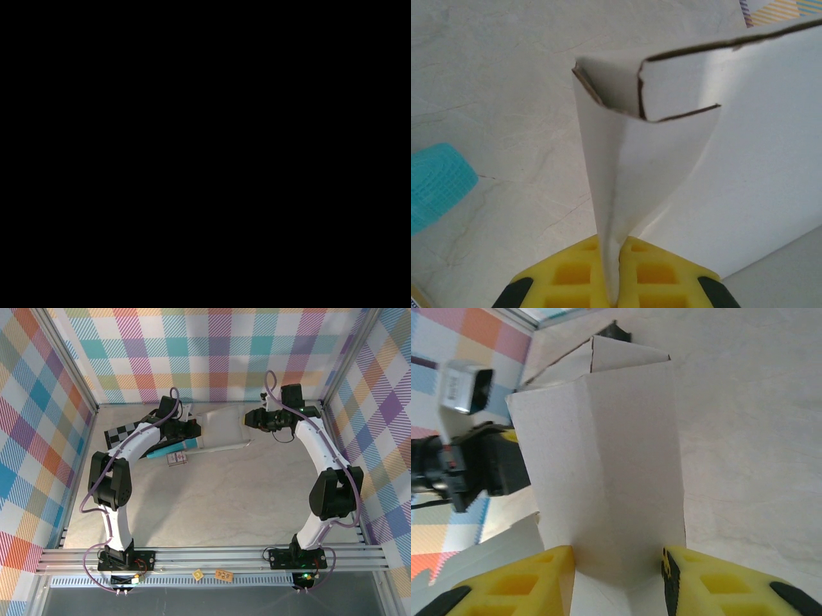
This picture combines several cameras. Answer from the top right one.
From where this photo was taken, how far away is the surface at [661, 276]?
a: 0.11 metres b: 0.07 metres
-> b
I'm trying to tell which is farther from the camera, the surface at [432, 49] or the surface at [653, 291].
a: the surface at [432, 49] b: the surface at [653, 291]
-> a
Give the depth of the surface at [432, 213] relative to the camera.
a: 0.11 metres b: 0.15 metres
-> b
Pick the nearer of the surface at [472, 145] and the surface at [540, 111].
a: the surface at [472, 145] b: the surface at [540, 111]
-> a
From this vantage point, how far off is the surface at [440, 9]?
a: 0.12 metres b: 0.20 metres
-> b
